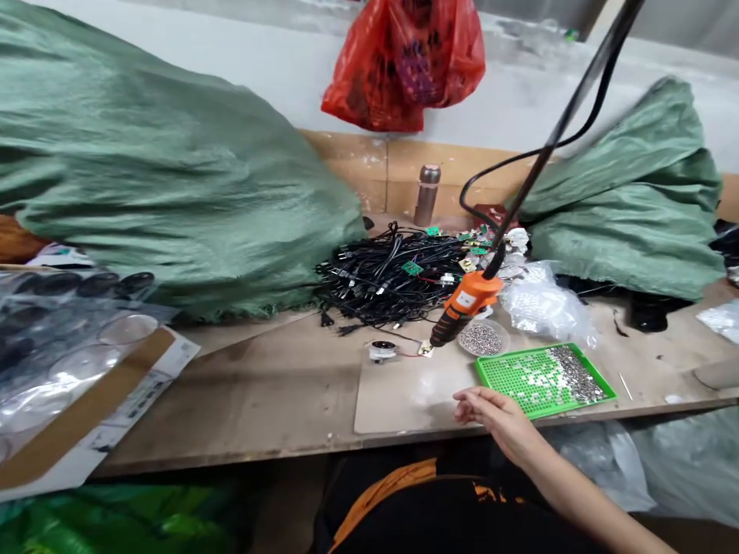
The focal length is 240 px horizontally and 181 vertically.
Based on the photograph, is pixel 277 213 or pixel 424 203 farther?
pixel 424 203

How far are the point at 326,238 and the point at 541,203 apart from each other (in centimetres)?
63.7

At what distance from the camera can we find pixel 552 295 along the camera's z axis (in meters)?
0.487

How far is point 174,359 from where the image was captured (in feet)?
1.745

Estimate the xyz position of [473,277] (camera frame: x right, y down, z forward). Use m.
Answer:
(0.099, 0.000, 0.216)

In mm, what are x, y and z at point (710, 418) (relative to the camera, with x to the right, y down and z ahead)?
(815, 460, 411)

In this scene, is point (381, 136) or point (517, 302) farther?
point (381, 136)

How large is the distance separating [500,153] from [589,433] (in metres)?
1.214

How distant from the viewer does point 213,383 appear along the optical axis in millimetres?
516

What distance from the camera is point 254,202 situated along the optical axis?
49.2cm

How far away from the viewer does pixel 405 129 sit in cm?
65.6

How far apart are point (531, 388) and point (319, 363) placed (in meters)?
0.431

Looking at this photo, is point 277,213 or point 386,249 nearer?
point 277,213

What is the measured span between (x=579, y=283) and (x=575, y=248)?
0.165 metres

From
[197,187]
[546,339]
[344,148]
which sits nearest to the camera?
[197,187]

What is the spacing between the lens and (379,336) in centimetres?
55.8

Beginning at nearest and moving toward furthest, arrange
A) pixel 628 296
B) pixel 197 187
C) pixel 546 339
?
pixel 197 187 → pixel 546 339 → pixel 628 296

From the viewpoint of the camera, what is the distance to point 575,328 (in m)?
0.468

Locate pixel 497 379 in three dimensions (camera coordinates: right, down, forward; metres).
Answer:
(0.260, 0.277, 0.449)

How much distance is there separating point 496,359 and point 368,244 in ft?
1.489

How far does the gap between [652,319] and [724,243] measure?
2.789 feet

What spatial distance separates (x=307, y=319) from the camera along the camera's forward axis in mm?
610

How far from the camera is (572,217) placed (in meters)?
0.592
